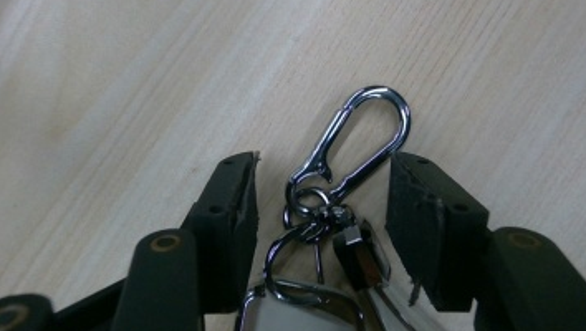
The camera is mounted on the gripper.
Tell me if the silver carabiner at (x=355, y=141) is nearer to the camera than 70mm. Reply YES or NO. Answer: NO
Can you tell how far point (x=217, y=57) is from the camera (millimeters)? Answer: 119mm
How far is point (x=484, y=176) from where the picture was taken (millimeters)? Answer: 111mm
Where along the depth axis is point (x=151, y=90), counting from the camera (millimeters)? Answer: 120mm
